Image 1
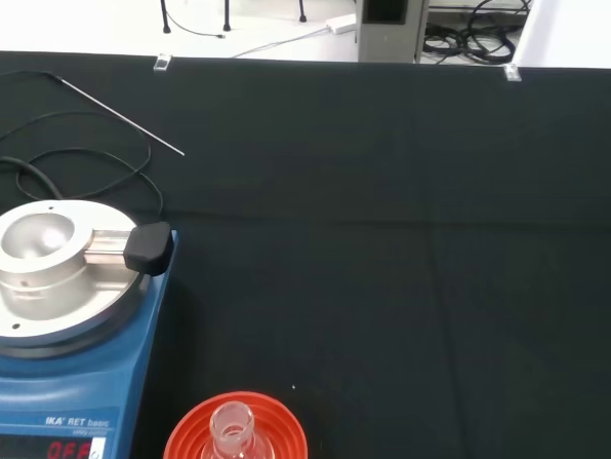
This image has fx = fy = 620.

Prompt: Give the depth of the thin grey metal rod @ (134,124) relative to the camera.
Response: 78.0 centimetres

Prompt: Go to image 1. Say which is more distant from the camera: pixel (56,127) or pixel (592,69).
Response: pixel (592,69)

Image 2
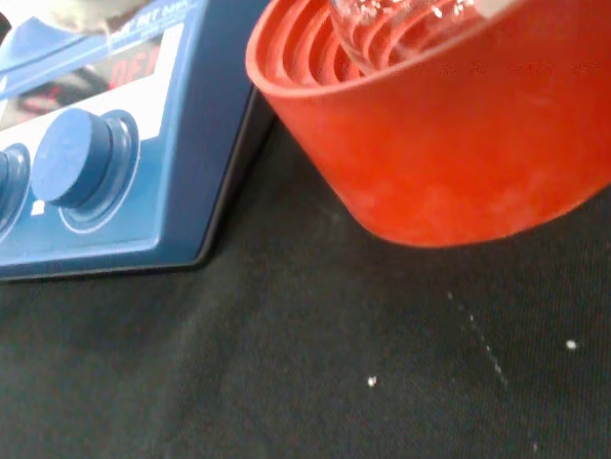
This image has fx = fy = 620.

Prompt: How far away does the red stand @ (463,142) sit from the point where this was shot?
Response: 12.9 centimetres

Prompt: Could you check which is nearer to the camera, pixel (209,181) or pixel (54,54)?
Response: pixel (209,181)

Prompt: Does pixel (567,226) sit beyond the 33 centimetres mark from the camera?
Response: no

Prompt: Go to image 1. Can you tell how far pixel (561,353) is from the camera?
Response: 54.4 centimetres

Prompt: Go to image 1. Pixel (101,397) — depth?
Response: 43.4 centimetres

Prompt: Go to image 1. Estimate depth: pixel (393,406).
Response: 50.1 centimetres

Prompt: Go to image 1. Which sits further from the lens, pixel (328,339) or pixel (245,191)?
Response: pixel (245,191)

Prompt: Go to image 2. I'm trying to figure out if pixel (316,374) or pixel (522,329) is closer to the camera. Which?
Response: pixel (522,329)

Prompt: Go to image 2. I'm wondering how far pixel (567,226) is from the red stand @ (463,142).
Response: 3.1 centimetres

